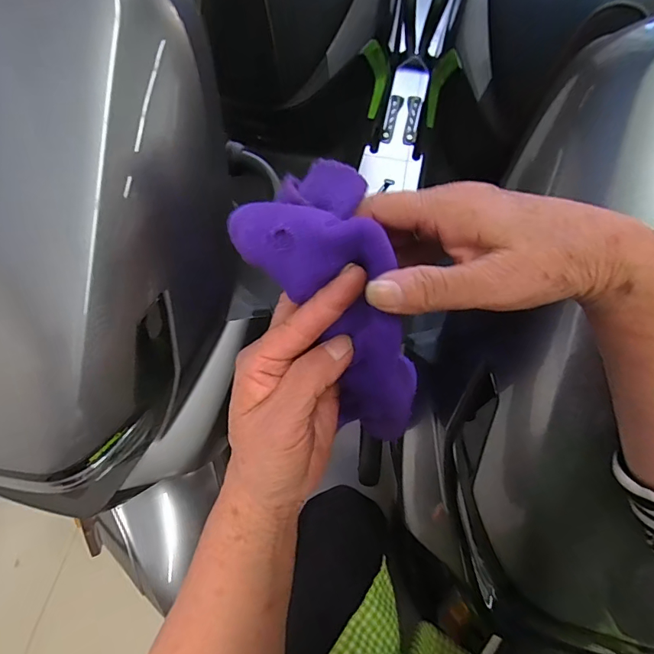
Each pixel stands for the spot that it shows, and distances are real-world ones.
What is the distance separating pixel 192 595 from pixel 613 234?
0.925 ft

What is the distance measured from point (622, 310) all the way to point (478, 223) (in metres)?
0.079

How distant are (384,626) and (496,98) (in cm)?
83.6

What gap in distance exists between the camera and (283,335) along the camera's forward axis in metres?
0.219

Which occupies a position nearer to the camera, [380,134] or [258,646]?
[258,646]

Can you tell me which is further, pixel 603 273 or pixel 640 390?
pixel 640 390

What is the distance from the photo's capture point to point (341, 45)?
2.741 feet

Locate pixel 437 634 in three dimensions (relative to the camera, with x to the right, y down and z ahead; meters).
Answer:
(0.152, 0.422, 0.600)

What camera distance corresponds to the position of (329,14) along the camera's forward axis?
79.5 cm

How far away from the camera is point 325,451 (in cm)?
26.6

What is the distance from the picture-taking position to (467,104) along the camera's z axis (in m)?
0.848

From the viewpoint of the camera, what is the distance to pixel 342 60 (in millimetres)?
844

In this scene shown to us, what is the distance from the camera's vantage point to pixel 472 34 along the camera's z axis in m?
0.881

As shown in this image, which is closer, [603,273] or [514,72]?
[603,273]

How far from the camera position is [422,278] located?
0.200 m

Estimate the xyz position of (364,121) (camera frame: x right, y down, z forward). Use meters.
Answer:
(0.090, -0.498, 1.058)

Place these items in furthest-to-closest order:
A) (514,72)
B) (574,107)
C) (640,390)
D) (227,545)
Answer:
(514,72) > (574,107) > (227,545) > (640,390)

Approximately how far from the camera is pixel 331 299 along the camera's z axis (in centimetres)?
21.0

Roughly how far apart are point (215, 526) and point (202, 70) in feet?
0.989

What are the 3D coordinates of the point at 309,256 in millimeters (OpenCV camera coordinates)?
(-8, -33, 202)

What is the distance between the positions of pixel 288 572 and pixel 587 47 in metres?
0.377

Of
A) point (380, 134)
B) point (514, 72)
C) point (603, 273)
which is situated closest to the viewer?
point (603, 273)

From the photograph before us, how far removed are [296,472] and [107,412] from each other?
0.870 feet
